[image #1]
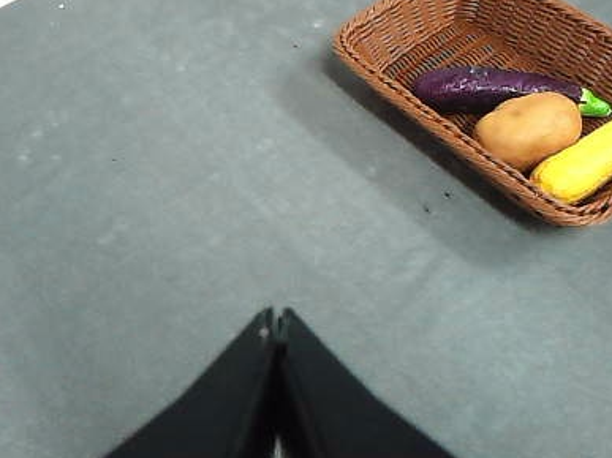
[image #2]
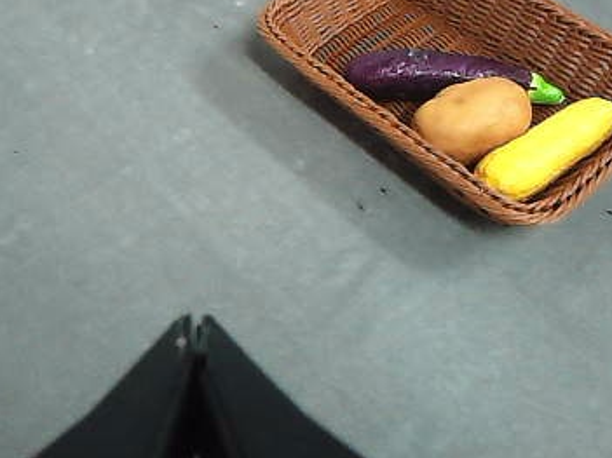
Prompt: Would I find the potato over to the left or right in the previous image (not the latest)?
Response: Right

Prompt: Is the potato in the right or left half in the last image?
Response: Right

